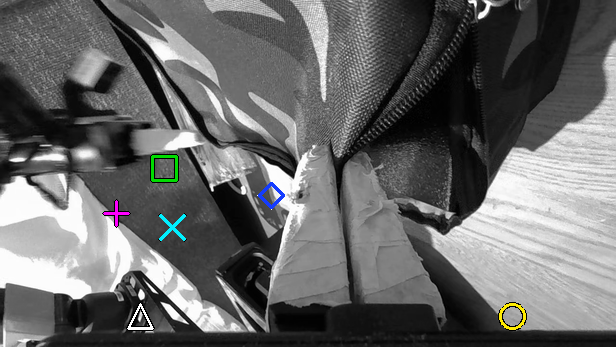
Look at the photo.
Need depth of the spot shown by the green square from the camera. Looks like 0.741 metres.
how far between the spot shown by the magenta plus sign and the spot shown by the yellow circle approx 0.785 metres
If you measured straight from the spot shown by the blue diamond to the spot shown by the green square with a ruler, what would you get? That's roughly 0.271 metres.
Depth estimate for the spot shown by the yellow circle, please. Roughly 0.454 metres from the viewpoint.
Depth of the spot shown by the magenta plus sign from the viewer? I'd say 0.694 metres.
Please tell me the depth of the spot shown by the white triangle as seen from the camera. The camera is 0.617 metres from the spot shown by the white triangle.
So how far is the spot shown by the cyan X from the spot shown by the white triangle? I'd say 0.245 metres.
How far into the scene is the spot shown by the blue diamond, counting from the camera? 0.836 metres.
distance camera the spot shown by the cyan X The spot shown by the cyan X sits about 0.812 metres away.
